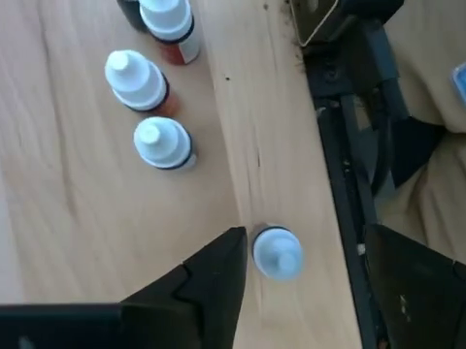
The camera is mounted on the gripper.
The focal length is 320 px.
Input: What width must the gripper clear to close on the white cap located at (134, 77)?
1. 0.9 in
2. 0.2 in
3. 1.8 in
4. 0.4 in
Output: 1. 0.9 in
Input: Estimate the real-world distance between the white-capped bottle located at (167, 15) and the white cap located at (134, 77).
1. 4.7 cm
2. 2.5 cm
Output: 2. 2.5 cm
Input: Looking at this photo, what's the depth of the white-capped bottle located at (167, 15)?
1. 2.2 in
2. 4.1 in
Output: 2. 4.1 in
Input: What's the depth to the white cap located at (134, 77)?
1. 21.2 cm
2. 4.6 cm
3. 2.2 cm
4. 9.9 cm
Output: 4. 9.9 cm
